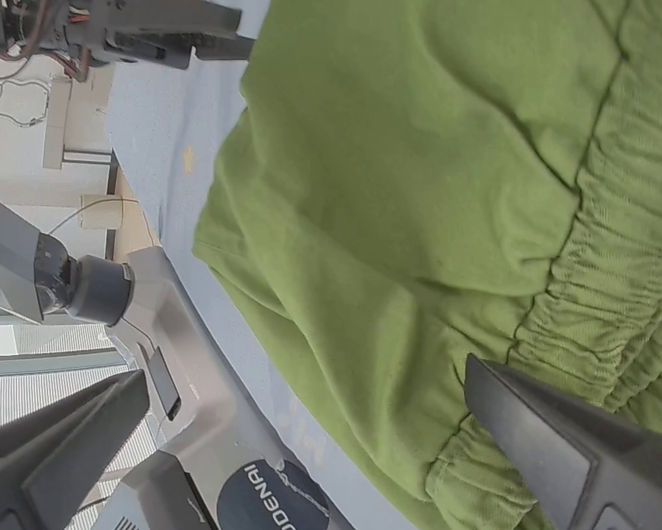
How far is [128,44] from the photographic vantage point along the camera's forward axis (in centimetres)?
15.6

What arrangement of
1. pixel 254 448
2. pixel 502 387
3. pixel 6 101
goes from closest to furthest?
pixel 502 387
pixel 254 448
pixel 6 101

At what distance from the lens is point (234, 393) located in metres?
0.295

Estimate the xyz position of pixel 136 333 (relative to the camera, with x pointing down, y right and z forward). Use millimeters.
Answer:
(93, -241, 389)

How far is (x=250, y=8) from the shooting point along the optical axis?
24.9cm

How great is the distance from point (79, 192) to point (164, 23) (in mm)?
3695

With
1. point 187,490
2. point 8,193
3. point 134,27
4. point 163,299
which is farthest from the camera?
point 8,193

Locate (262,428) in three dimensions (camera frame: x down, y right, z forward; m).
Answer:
(0.137, -0.055, 0.272)

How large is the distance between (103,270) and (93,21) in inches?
12.62

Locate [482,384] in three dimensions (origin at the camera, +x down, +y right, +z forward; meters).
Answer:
(0.034, 0.042, 0.091)

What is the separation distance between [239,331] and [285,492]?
13.3cm

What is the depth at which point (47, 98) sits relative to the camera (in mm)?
2204

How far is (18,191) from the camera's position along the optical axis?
2.441 m

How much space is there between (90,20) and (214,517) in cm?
32.5

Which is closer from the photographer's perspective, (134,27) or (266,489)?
(134,27)

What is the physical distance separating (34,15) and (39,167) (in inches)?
138.79

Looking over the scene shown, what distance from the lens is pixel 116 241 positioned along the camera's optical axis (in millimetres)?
3179

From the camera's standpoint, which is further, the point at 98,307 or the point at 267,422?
the point at 98,307

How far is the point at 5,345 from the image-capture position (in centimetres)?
221.3

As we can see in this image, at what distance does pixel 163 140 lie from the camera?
0.423 m

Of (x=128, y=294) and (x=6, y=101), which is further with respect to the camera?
(x=6, y=101)

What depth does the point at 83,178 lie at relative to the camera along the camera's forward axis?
2.797m

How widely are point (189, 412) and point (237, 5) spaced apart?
0.400m
